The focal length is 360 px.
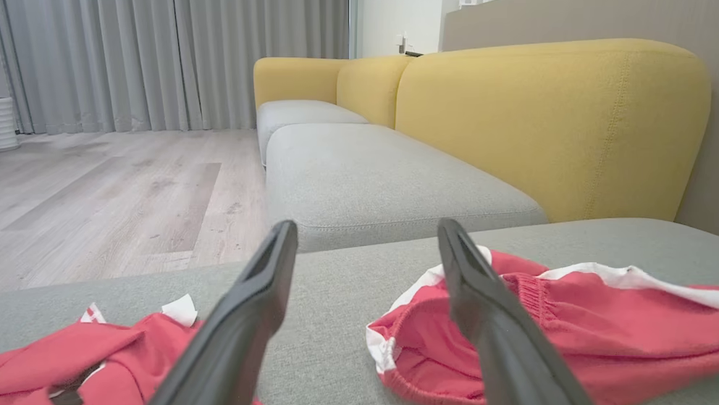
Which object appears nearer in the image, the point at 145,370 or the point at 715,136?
the point at 145,370

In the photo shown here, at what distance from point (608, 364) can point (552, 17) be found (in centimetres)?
127.8

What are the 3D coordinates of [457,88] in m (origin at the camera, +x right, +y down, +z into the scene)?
(0.326, -0.381, 1.171)

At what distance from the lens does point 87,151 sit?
96.30 inches

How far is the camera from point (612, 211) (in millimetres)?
732

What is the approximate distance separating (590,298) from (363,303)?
0.608 ft

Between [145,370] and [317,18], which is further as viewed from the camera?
[317,18]

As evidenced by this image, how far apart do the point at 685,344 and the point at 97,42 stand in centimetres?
388.7

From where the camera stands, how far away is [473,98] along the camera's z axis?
1080mm

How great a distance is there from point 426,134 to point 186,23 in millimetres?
2750

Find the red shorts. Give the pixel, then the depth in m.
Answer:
[589,346], 0.220 m

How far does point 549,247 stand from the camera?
0.45 m

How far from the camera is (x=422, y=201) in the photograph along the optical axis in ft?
2.25

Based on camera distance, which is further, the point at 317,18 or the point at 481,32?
the point at 317,18

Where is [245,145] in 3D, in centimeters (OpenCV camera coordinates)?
(-88.2, -44.2, 274.4)

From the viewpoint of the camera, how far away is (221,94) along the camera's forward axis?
3.31 metres

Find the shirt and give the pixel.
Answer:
(11, 390)

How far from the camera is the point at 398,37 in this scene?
2322mm

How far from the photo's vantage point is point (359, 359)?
261 millimetres
